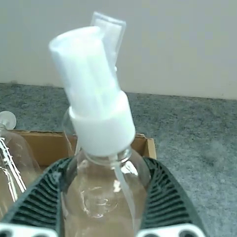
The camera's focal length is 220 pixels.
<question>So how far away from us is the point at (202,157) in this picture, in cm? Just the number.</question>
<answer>23.7</answer>
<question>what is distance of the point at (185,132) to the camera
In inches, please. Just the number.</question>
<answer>10.7</answer>
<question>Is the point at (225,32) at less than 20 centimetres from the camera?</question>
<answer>No</answer>
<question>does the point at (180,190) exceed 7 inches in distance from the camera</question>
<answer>No</answer>
